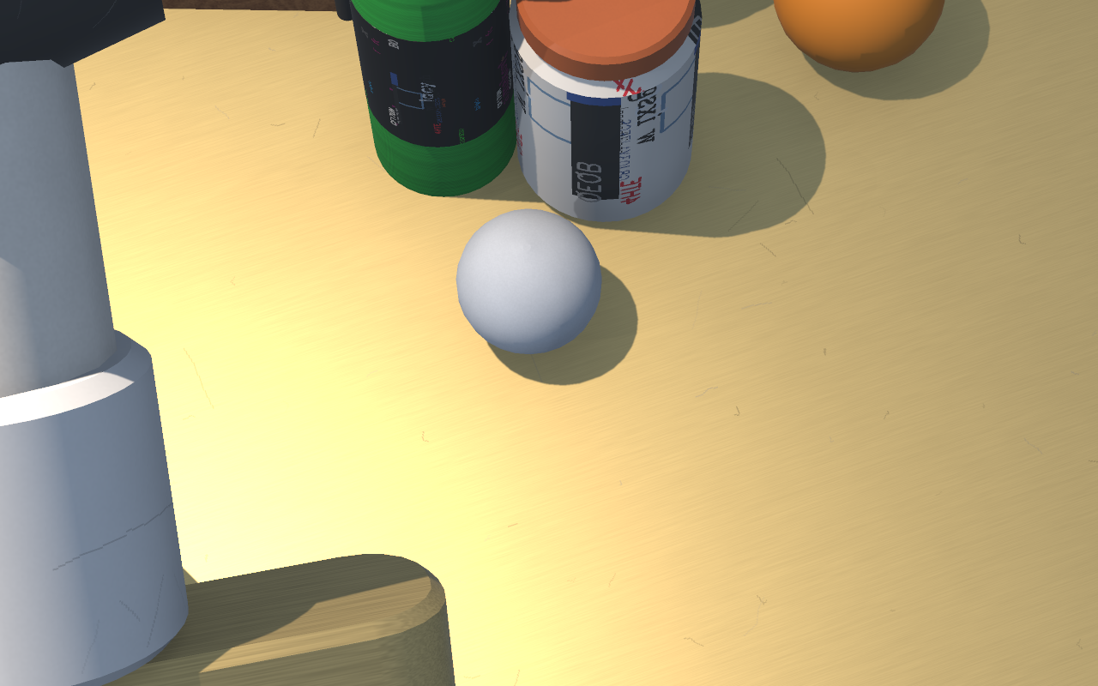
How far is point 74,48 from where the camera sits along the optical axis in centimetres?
35.2

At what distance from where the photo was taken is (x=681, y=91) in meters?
0.839

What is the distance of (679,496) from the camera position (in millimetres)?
856

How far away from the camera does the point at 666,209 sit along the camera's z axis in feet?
2.989

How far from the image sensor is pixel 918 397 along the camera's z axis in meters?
0.872

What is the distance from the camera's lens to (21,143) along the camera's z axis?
1.143 ft

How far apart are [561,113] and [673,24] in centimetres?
5.8

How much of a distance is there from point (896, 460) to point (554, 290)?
15.0 cm

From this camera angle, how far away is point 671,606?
2.745 ft

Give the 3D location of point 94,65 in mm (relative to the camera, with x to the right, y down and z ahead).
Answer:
(-194, -118, 947)

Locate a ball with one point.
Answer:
[528, 281]

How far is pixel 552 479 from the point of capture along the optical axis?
2.821 ft

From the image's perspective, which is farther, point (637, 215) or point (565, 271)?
point (637, 215)

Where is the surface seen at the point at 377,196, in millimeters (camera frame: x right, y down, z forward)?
(-71, -60, 916)

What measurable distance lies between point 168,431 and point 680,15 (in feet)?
0.847

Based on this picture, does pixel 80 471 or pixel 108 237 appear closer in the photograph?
pixel 80 471

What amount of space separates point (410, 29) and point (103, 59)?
200 millimetres

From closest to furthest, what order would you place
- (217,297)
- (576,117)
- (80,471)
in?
(80,471)
(576,117)
(217,297)
